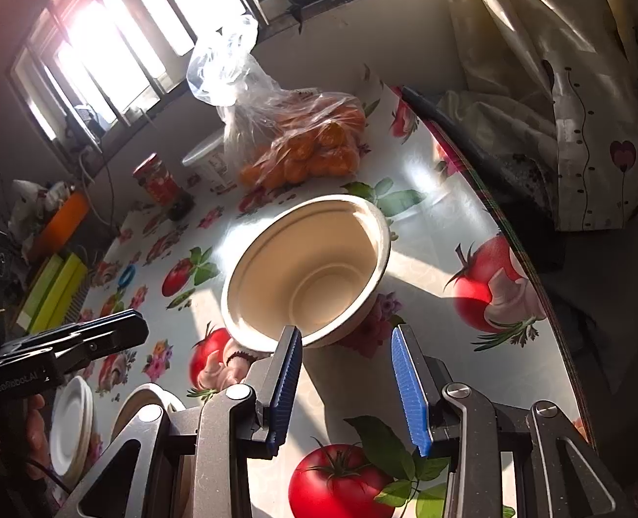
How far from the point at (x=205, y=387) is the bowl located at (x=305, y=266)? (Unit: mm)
145 millimetres.
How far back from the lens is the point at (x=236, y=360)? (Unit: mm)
246 millimetres.
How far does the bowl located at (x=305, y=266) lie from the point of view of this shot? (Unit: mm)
258 millimetres.
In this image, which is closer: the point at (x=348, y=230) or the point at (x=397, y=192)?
The point at (x=348, y=230).
